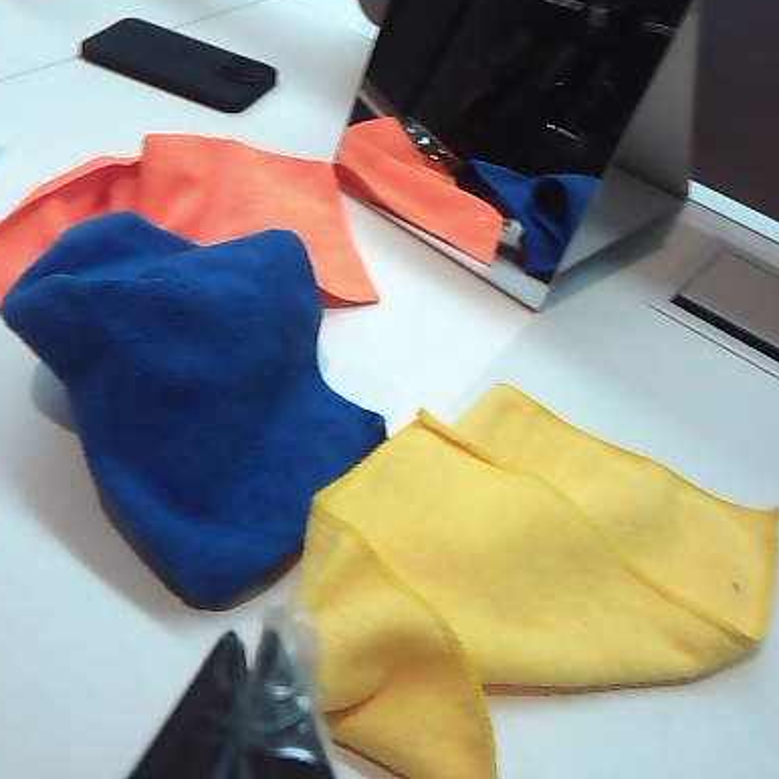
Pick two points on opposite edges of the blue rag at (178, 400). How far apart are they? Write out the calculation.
Physical size: about 14.1 cm
Edges: (86, 450), (318, 327)
Size in pixels = sqrt((318 - 86)^2 + (450 - 327)^2) = 263 px
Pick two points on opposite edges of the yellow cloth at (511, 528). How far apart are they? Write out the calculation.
Physical size: about 14.7 cm
Edges: (460, 420), (586, 686)
Size in pixels = sqrt((586 - 460)^2 + (686 - 420)^2) = 294 px
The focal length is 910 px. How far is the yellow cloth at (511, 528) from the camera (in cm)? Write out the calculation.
Depth = focal length * physical size / size in pixels = 910 * 14.7 / 294 = 45.5 cm
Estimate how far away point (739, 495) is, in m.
0.510
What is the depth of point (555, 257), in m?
0.594
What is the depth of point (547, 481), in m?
0.463
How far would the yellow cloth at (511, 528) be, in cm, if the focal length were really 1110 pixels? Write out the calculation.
Depth = focal length * physical size / size in pixels = 1110 * 14.7 / 294 = 55.5 cm
